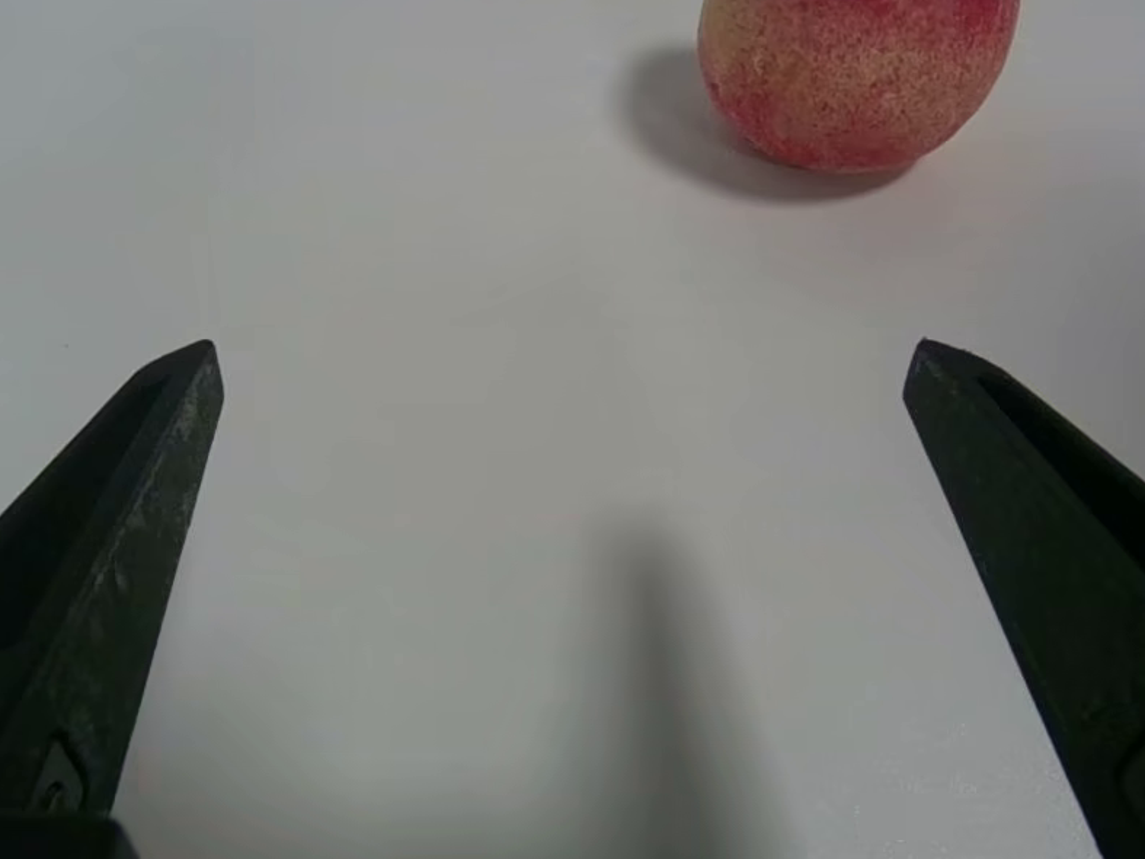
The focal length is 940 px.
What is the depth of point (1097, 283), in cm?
22.2
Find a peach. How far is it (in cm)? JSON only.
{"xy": [857, 13], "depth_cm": 20.8}
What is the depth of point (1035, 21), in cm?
28.6
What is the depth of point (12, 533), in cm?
8.5
